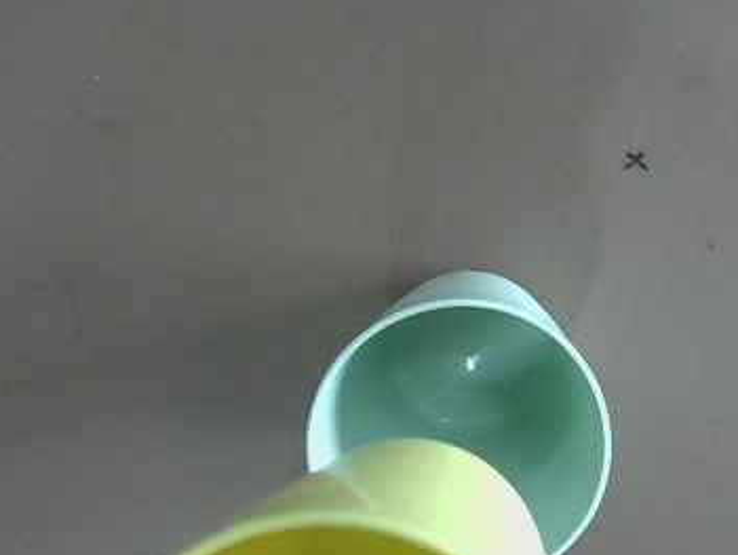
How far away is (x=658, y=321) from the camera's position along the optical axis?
1.047 feet

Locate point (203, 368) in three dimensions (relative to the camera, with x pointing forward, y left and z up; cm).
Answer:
(34.2, 5.5, -3.0)

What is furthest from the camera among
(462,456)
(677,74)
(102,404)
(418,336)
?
(102,404)

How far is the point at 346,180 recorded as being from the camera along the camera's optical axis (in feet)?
1.058

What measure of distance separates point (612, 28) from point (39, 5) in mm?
186

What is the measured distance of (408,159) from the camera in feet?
1.044

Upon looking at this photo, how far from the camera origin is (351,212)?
32.4cm

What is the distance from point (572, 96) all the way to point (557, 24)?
24 millimetres

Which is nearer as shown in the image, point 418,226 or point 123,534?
point 418,226

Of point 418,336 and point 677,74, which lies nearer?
point 677,74

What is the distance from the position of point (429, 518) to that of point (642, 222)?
0.535ft

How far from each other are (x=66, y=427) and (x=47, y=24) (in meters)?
0.136

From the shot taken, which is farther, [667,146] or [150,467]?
[150,467]

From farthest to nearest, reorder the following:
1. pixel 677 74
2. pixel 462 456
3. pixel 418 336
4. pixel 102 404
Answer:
pixel 102 404 > pixel 418 336 > pixel 677 74 > pixel 462 456

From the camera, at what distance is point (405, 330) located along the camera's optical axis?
32.3 cm

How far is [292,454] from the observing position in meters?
0.344

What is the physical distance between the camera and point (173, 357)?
0.342 meters

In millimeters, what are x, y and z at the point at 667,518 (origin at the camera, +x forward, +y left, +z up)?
(333, -102, -82)

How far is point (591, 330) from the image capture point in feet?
1.058

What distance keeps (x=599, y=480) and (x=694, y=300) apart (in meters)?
0.098

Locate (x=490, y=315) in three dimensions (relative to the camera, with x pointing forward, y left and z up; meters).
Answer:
(0.319, -0.040, -0.012)

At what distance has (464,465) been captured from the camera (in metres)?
0.220

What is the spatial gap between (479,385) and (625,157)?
8.9cm
